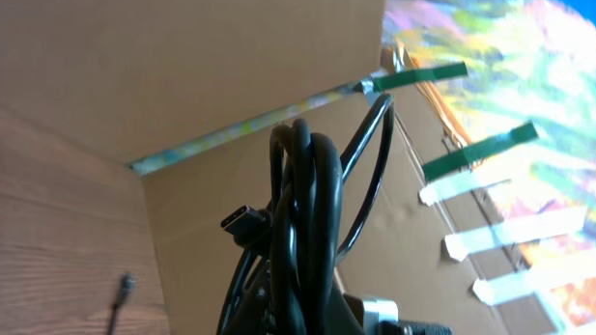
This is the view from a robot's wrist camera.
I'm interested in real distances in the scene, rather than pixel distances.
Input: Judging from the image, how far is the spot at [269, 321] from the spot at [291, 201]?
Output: 30 mm.
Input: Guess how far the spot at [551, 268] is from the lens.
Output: 695 mm.
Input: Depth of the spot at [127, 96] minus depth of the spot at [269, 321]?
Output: 574 mm.
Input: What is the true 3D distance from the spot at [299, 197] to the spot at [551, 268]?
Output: 870 mm.
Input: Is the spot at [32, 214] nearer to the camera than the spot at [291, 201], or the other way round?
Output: The spot at [291, 201].
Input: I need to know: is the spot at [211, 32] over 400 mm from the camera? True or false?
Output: True.
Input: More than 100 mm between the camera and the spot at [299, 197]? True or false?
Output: False.
